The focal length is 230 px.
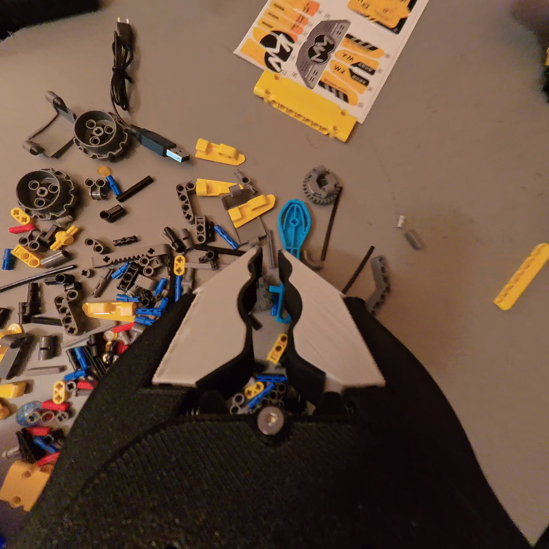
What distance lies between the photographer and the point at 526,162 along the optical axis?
0.211m

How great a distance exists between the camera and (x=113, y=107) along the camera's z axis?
178 mm

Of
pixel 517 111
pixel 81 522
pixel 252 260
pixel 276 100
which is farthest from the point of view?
pixel 517 111

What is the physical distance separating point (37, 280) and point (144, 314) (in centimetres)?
8.3

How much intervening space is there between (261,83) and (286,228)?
0.126 meters

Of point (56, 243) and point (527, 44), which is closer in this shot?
point (56, 243)

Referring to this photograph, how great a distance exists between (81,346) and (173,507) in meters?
0.176

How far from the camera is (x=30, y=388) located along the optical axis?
0.165 metres

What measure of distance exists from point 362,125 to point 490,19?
0.175 m

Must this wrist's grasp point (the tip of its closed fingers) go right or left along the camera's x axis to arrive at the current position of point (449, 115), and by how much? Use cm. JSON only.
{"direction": "right", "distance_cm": 16.0}

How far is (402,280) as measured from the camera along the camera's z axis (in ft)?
0.632

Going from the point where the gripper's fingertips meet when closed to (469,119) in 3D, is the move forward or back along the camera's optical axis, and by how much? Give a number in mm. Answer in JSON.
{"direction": "forward", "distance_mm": 59}

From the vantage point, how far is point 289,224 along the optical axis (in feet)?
0.604

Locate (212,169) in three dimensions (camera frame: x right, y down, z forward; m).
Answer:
(-0.051, -0.087, 0.191)

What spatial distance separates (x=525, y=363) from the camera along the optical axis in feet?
0.628

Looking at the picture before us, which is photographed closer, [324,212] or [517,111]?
[324,212]

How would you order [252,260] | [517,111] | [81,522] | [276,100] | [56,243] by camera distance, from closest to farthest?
1. [81,522]
2. [252,260]
3. [56,243]
4. [276,100]
5. [517,111]

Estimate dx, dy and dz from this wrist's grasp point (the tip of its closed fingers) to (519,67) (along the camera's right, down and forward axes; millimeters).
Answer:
(234, -183, 67)

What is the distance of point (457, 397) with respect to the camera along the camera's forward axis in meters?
0.185

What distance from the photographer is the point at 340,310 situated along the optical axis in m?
0.088

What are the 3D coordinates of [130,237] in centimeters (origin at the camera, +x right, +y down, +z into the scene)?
(-11.0, -2.9, 17.6)

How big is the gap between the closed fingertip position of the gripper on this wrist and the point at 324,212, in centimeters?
7.0

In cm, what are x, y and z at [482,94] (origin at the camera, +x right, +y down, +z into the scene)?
(19.4, -16.8, 21.5)

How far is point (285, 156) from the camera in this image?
19.7 centimetres

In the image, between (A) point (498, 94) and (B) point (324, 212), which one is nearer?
(B) point (324, 212)

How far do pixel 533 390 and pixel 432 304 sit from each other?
0.353 ft

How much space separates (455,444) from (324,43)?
0.295 metres
